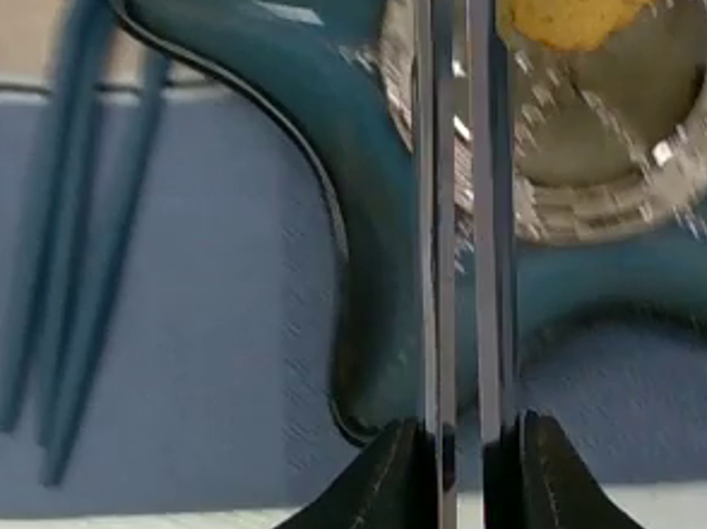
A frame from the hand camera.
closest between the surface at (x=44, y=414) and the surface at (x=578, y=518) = surface at (x=578, y=518)
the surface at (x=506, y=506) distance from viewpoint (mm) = 121
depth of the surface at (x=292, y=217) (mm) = 278
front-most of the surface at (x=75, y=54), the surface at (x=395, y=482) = surface at (x=395, y=482)
